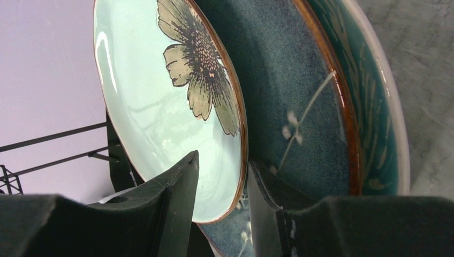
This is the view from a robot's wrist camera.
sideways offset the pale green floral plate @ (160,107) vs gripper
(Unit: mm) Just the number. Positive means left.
53
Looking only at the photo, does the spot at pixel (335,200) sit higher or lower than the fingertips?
lower
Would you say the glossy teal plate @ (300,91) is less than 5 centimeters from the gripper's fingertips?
nope
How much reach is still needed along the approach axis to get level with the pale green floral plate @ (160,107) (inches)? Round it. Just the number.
2
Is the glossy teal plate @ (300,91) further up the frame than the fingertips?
yep
